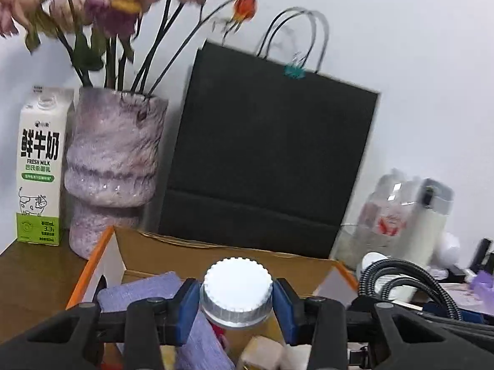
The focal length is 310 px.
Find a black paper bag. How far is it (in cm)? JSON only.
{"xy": [268, 151], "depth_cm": 40.8}
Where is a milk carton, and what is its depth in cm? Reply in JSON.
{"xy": [41, 167], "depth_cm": 37.6}
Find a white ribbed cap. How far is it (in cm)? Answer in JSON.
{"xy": [238, 284], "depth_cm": 15.1}
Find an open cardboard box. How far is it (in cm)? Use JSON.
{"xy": [223, 245], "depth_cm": 43.4}
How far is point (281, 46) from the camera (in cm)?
45.8
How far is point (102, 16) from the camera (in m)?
0.241
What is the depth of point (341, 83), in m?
0.386
